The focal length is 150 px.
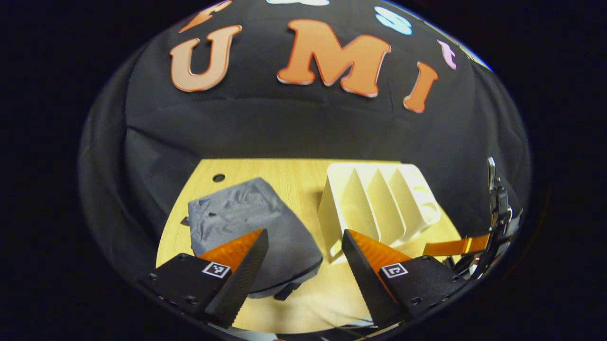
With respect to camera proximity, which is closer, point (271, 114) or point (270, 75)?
point (270, 75)

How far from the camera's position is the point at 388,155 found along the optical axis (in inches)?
30.08

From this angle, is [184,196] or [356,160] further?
[356,160]

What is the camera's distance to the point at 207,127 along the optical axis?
50.4cm

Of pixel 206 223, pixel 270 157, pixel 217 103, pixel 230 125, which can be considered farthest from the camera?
pixel 270 157

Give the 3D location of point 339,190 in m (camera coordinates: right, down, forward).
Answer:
(0.117, 0.056, 0.473)

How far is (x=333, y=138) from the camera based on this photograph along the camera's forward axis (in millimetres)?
648

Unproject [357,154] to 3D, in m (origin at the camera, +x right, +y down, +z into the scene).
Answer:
(0.285, -0.119, 0.747)

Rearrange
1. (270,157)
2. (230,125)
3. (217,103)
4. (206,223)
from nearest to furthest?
(206,223), (217,103), (230,125), (270,157)

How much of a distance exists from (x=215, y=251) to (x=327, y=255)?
1.185ft

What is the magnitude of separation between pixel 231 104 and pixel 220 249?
53.5 cm

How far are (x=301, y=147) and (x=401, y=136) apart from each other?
0.52 metres

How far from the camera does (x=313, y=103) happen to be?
0.50 m

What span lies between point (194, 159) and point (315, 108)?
641 millimetres

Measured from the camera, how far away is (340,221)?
0.30 m

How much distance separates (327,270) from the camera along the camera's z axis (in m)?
0.32

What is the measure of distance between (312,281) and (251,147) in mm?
616

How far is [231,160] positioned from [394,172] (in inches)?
27.78

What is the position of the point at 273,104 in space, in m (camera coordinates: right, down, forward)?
(-0.104, -0.285, 0.481)

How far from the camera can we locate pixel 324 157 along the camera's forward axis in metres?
0.74

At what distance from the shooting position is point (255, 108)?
482mm

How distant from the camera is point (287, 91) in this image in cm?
44.5
